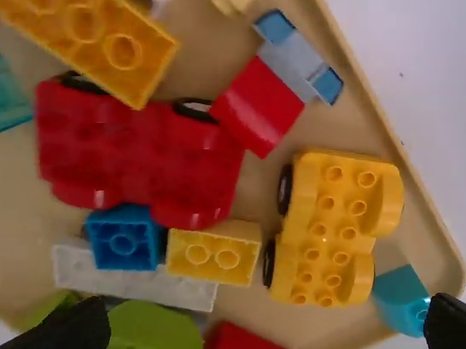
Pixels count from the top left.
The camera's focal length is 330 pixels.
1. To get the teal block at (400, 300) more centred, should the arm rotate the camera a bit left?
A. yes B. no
B
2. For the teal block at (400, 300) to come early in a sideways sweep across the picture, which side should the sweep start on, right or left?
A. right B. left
A
